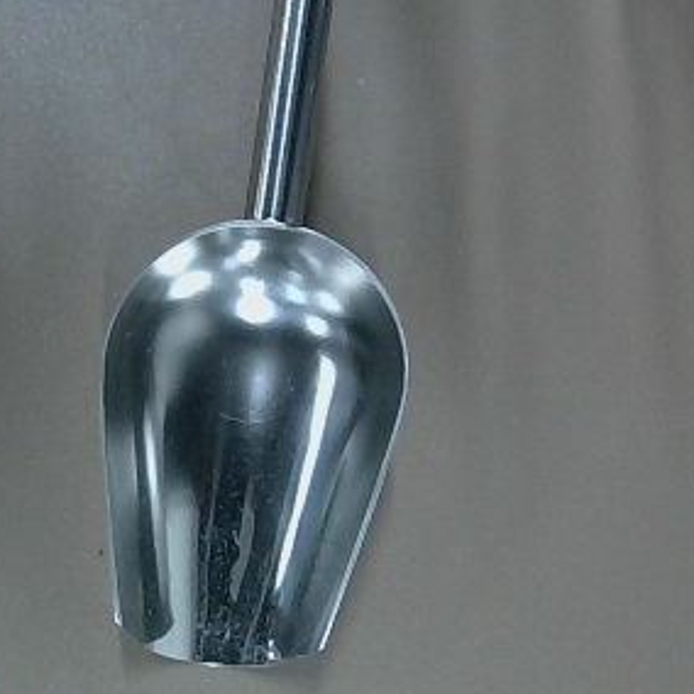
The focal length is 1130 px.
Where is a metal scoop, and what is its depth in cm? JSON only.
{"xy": [252, 357], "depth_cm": 35.6}
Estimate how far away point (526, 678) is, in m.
0.397
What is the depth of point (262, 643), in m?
0.374
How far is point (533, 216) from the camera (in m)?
0.407
